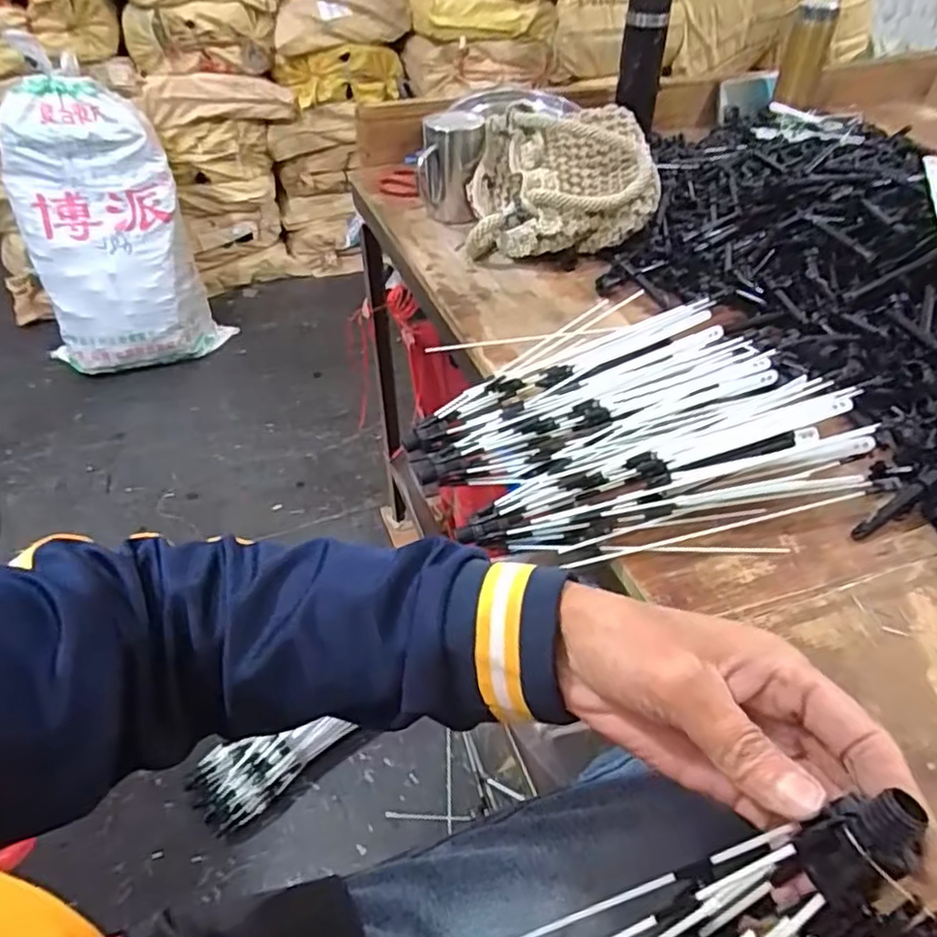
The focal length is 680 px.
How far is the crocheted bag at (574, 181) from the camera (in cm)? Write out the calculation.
Edge pixels: (468, 187), (660, 186)
Actual span ≈ 23.8 cm
Span in the image = sqrt((660 - 468)^2 + (187 - 186)^2) = 192 px
Distance from the camera = focal length * actual span / span in the image = 680 * 23.8 / 192 = 84.3 cm
